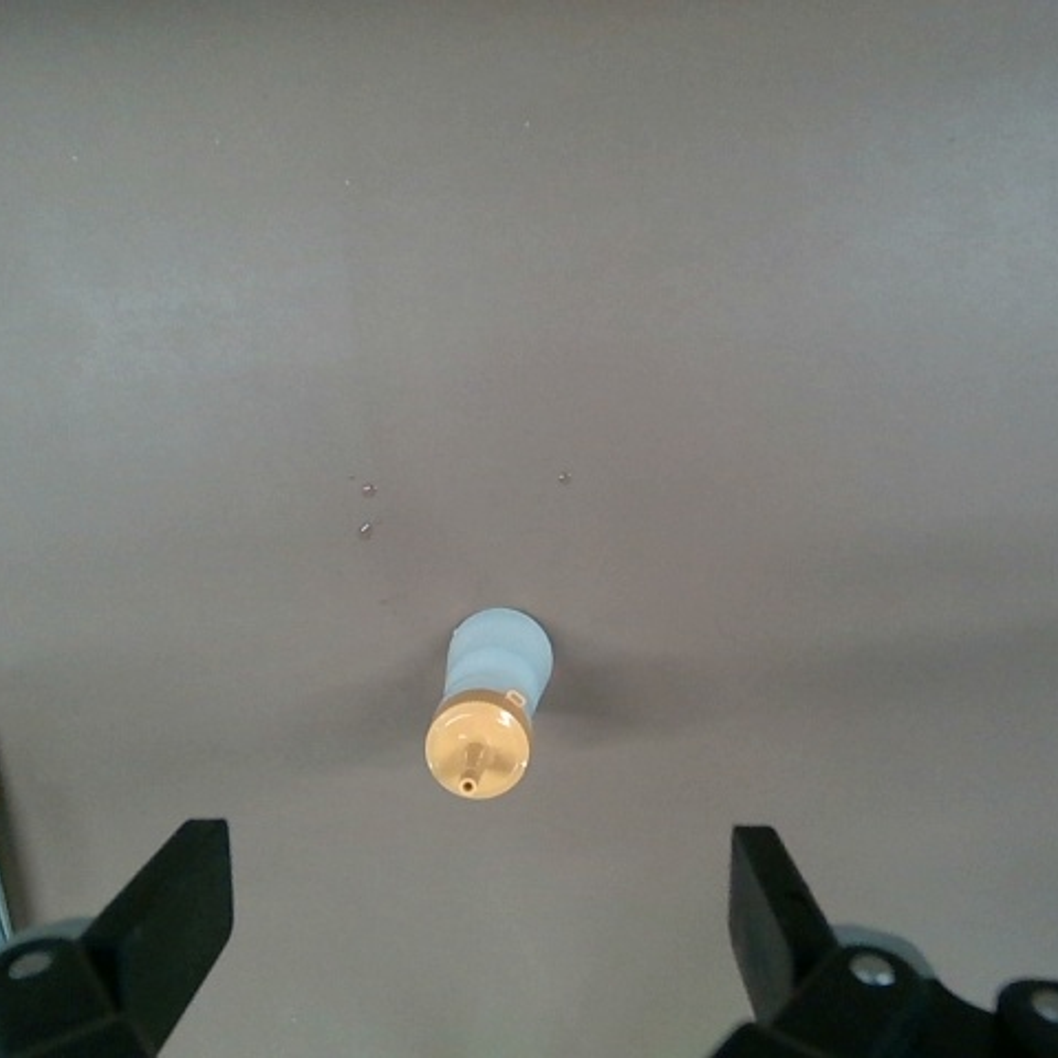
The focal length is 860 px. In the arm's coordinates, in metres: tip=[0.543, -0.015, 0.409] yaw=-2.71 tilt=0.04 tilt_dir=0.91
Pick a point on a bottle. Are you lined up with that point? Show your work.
Bottle: at (490, 708)
Going straight down, the gripper lands at: (544, 538)
Gap right in the picture ≈ -0.023 m
Gap up in the picture ≈ -0.062 m
Picture right, in the arm's axes = (cos(yaw), sin(yaw)) = (cos(-2.71), sin(-2.71)) = (-0.908, -0.418)
Picture up, in the arm's axes = (-sin(yaw), cos(yaw)) = (0.418, -0.908)
Move = gap right × picture right + gap up × picture up = -0.023 × (-0.908, -0.418) + (-0.062) × (0.418, -0.908) = (-0.005, 0.066) m
Goal = tip + move = (0.543, -0.015) + (-0.005, 0.066) = (0.538, 0.051) m
Distance to move = √((-0.005)² + 0.066²) = 0.066 m
Lined up (within 0.02 m)? 0.066 ≥ 0.02, so no
